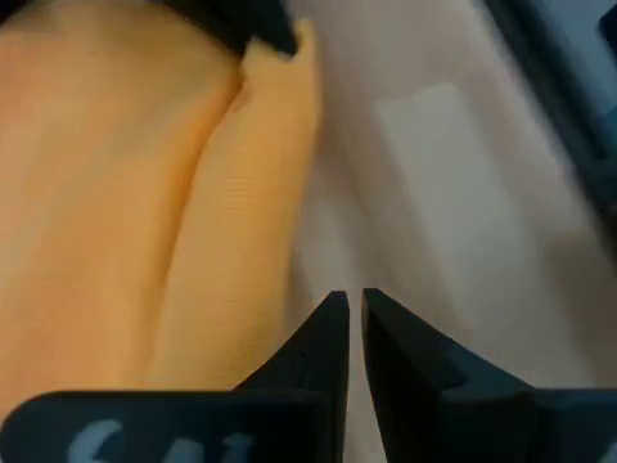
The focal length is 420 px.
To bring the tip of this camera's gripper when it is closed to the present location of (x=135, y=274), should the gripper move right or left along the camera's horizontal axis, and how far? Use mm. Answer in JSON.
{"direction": "left", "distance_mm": 61}

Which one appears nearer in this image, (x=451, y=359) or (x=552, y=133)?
(x=451, y=359)

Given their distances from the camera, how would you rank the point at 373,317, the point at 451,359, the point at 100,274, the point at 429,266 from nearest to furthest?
the point at 451,359
the point at 373,317
the point at 100,274
the point at 429,266

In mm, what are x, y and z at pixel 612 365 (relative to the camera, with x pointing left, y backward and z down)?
(-97, -130, 43)

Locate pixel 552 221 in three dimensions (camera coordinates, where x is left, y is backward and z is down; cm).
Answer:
(-8.7, -14.7, -0.3)

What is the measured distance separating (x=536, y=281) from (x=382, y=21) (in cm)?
12.6

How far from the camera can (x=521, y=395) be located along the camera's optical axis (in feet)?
0.122

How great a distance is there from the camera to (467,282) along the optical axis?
14.4 centimetres

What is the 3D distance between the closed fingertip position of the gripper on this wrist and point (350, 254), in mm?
45

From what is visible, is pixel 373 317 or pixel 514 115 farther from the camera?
pixel 514 115

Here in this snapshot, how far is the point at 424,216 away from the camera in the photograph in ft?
0.502

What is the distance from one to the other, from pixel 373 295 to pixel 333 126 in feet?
0.294

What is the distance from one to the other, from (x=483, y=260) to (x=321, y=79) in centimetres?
9.9

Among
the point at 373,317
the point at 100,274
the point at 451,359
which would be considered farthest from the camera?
the point at 100,274

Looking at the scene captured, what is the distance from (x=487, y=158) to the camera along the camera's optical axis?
0.515 feet

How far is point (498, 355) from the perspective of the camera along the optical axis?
135 millimetres

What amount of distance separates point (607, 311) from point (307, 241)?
0.104 meters

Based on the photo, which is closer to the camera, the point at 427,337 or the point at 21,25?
the point at 427,337

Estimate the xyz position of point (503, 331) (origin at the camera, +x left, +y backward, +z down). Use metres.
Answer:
(-0.065, -0.137, 0.033)

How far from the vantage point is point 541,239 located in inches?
5.72

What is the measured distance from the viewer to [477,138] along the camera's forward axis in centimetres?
16.0

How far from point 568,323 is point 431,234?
53 mm

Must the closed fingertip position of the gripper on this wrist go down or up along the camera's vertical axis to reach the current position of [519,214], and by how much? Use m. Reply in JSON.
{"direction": "up", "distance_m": 0.026}

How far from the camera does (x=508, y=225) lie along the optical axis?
0.486ft

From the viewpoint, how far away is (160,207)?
0.125 metres

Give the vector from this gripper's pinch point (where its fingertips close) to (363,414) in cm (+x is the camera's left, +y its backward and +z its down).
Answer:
(-0.7, -2.5, 4.0)

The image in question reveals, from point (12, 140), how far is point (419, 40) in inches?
6.31
